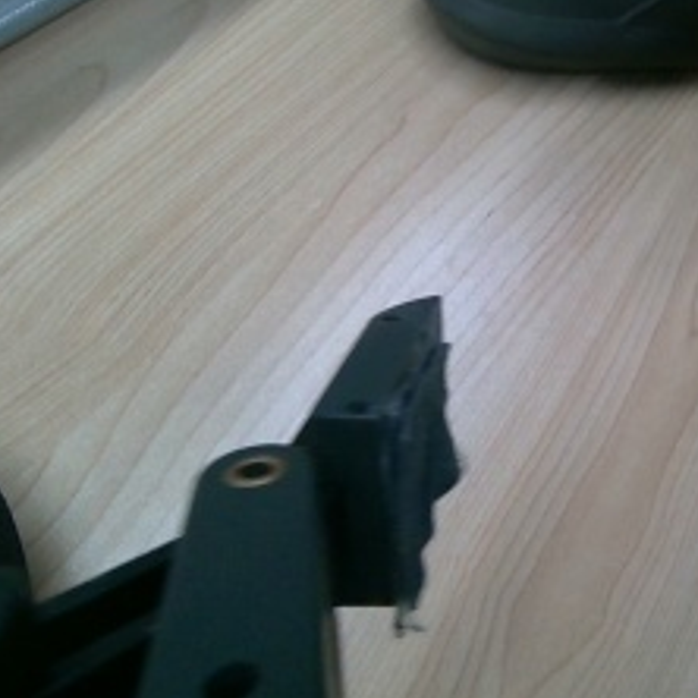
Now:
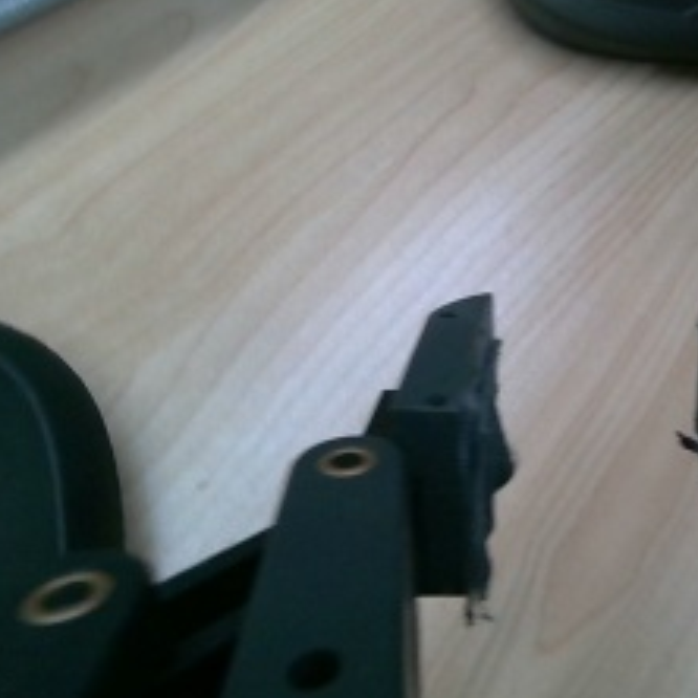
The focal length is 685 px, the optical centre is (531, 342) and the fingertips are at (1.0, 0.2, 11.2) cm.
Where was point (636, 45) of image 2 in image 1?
[572, 58]
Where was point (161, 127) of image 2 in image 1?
[76, 188]
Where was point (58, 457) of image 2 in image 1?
out of view
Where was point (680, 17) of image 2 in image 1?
[614, 25]
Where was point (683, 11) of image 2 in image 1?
[617, 18]
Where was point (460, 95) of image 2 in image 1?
[391, 126]
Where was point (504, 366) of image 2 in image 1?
[450, 406]
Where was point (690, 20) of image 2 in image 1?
[624, 27]
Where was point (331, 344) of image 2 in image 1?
[264, 401]
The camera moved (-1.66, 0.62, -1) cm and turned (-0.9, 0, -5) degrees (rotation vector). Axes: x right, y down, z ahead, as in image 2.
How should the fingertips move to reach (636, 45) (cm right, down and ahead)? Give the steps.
In image 1: (572, 58)
Lens distortion: small
With the camera's turn undone = (572, 58) rotated by (0.9, 0, 5) degrees = (598, 50)
Disparity in x = 598 - 636 = -38 px
Pixels from centre = 598 - 531 = 67 px
Depth = (focal length * move right - pixels from centre * move ahead) / disparity = (685 * (-1.66) - 67 * (-1)) / (-38) = (-1137.1 - (-67)) / (-38) = -1070.1 / (-38) = 28.2 cm
Right of the camera = (x - centre x) * depth / focal length = (636 - 531) * 28.2 / 685 = 4.3 cm
Down from the camera = (y - centre y) * depth / focal length = (45 - 342) * 28.2 / 685 = -12.2 cm
From the fingertips = (right, down, depth) - fingertips = (4.3, -12.2, 28.2) - (1.0, 0.2, 11.2) = (3.3, -12.4, 17.0) cm
Between the fingers? no
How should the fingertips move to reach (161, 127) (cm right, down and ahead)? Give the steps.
In image 1: (76, 188)
Lens distortion: small
With the camera's turn undone = (76, 188) rotated by (0.9, 0, 5) degrees = (90, 137)
Disparity in x = 90 - 161 = -71 px
Pixels from centre = 90 - 531 = -441 px
Depth = (focal length * move right - pixels from centre * move ahead) / disparity = (685 * (-1.66) - (-441) * (-1)) / (-71) = (-1137.1 - 441) / (-71) = -1578.1 / (-71) = 22.2 cm
Right of the camera: about -12.1 cm
Down from the camera: about -7.1 cm
From the fingertips = (right, down, depth) - fingertips = (-12.1, -7.1, 22.2) - (1.0, 0.2, 11.2) = (-13.1, -7.3, 11.0) cm
Between the fingers? no
